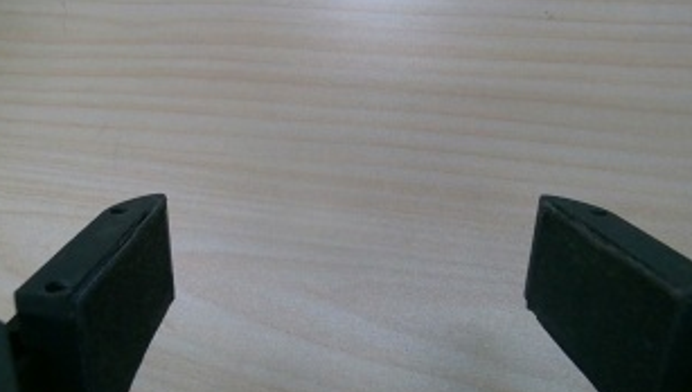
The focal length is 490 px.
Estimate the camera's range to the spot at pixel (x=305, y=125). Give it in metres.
0.173
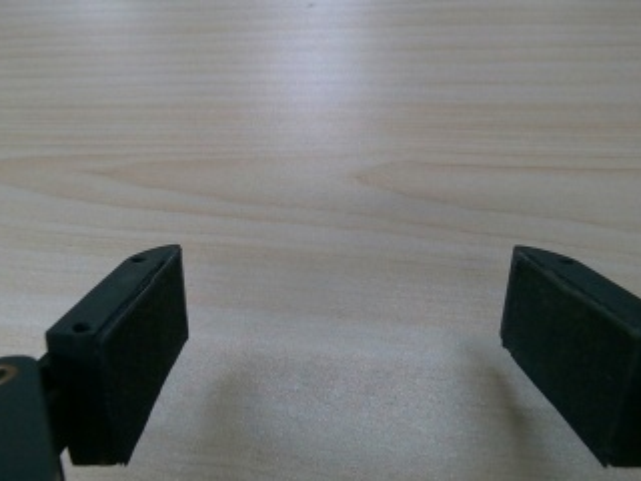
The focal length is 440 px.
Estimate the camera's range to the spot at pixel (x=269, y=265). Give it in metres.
0.132
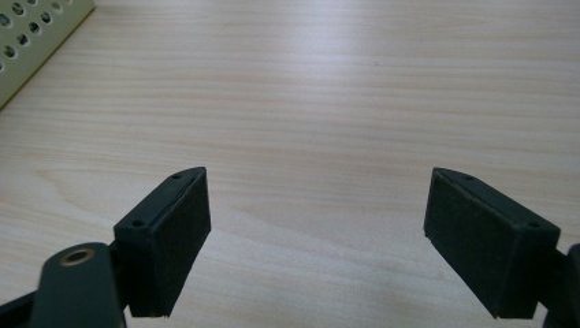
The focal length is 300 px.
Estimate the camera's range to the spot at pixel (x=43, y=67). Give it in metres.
0.247
